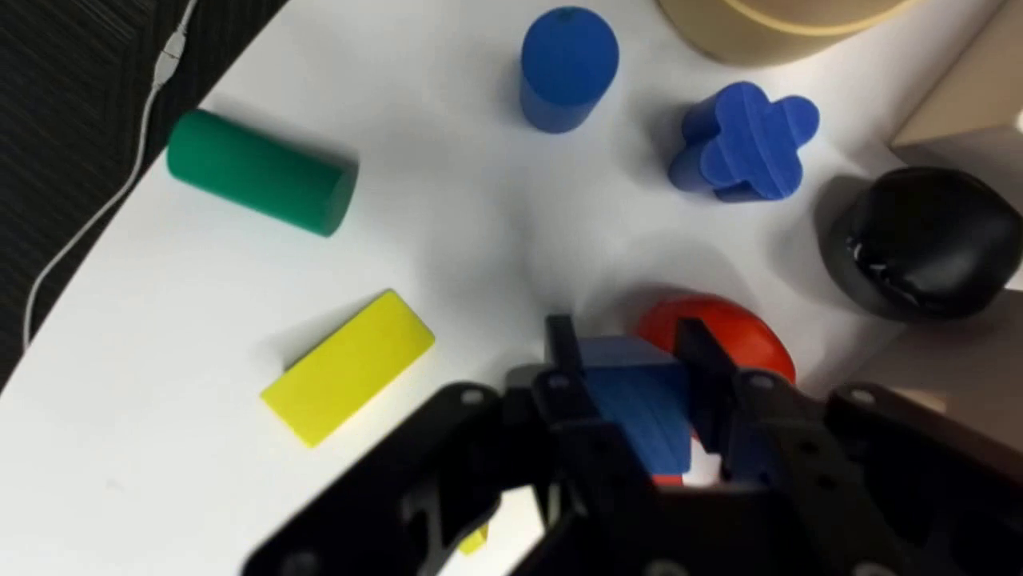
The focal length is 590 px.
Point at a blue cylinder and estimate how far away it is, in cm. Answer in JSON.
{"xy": [569, 67], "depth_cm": 17.4}
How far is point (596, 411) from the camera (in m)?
0.116
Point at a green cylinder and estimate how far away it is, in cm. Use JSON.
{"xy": [259, 171], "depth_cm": 21.8}
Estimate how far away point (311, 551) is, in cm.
8.2
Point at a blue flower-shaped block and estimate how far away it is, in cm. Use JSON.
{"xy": [750, 145], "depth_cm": 19.9}
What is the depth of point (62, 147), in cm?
97.0
